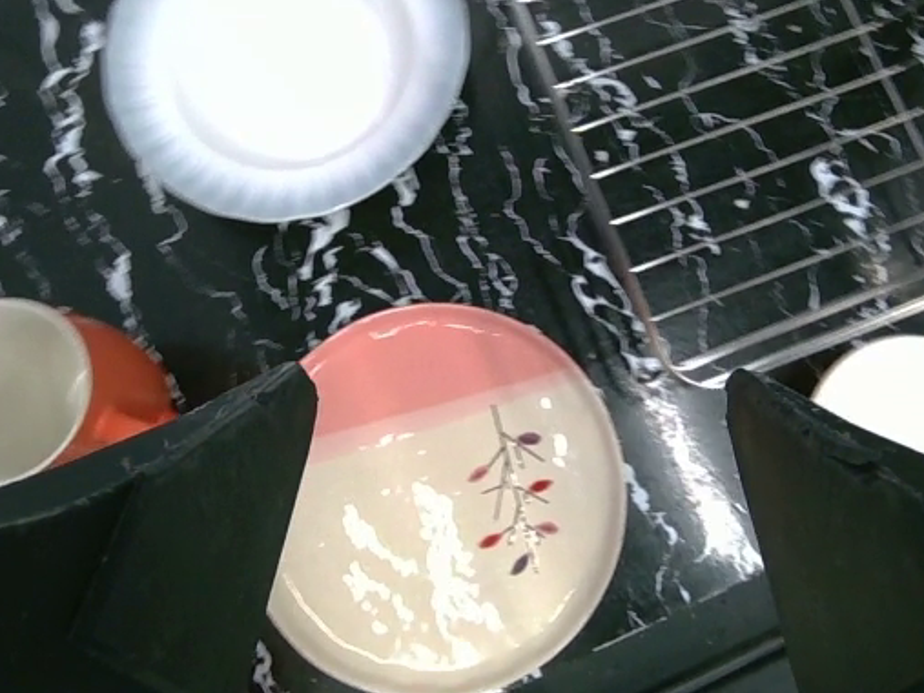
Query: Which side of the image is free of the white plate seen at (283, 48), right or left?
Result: Right.
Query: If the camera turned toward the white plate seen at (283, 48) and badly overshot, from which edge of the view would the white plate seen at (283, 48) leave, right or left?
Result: Right.
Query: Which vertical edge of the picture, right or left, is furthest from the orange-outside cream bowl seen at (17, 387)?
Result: Right.
